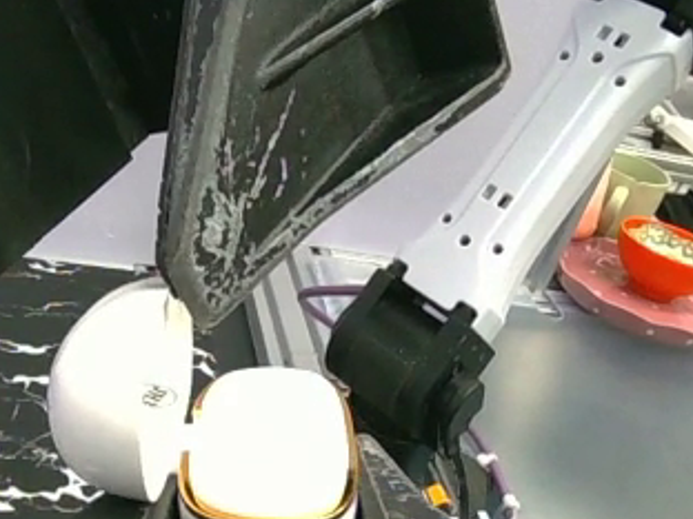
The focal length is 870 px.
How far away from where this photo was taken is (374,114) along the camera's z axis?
0.157 meters

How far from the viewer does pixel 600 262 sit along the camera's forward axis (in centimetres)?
95.5

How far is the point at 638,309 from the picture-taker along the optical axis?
873mm

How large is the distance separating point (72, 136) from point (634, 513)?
558 millimetres

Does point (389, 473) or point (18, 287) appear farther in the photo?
point (18, 287)

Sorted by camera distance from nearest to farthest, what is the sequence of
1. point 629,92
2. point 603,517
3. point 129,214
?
point 629,92 → point 603,517 → point 129,214

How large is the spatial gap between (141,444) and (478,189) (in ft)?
1.346

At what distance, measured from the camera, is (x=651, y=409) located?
762mm

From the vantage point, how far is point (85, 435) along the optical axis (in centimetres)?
10.2

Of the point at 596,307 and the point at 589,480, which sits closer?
the point at 589,480

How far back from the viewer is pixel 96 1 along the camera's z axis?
0.621 ft

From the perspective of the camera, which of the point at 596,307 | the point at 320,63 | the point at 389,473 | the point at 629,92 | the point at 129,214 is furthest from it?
the point at 596,307

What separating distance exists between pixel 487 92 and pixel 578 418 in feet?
1.956

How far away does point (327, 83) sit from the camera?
0.473ft

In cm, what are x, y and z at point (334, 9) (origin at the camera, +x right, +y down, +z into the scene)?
(-0.2, -4.0, 14.6)

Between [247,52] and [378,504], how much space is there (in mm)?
66

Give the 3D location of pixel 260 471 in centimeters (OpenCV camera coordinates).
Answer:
(-1.0, 2.6, 10.2)

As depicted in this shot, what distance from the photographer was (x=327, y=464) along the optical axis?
0.104 meters

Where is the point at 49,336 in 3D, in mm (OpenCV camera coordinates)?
(-213, 55, 605)

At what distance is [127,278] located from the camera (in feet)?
2.297

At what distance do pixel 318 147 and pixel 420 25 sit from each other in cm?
3.5

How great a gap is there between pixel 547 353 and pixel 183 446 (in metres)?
0.715

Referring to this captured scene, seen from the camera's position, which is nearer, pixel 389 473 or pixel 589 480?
pixel 389 473
